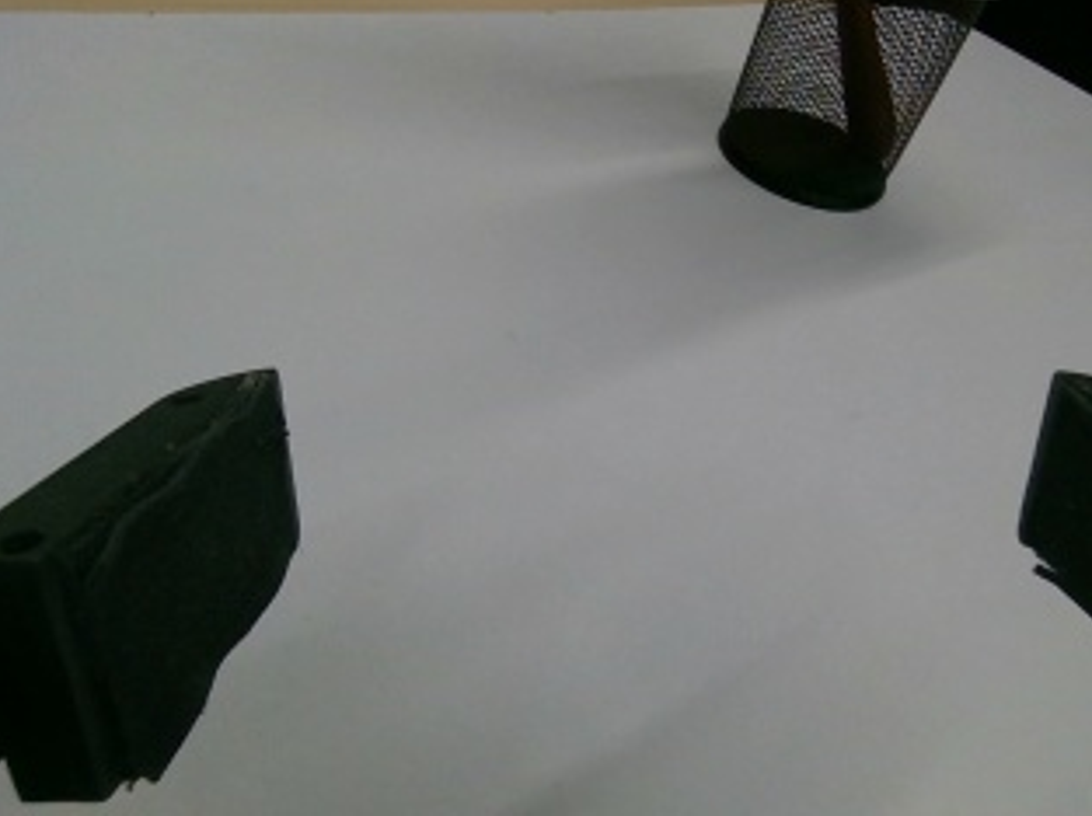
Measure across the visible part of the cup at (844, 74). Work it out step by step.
Physical size ≈ 7.7 cm
Opposite edges: (758, 32), (923, 114)
Apparent size = √((923 − 758)² + (114 − 32)²) = 184 px
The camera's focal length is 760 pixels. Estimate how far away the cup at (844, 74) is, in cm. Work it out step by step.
Distance from the camera = focal length × physical size / apparent size = 760 × 7.7 / 184 = 31.8 cm
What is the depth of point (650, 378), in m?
0.234
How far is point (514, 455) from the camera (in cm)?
20.0
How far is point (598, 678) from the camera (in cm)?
16.3
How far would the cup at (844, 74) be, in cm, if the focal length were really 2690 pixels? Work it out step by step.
Distance from the camera = focal length × physical size / apparent size = 2690 × 7.7 / 184 = 112.6 cm
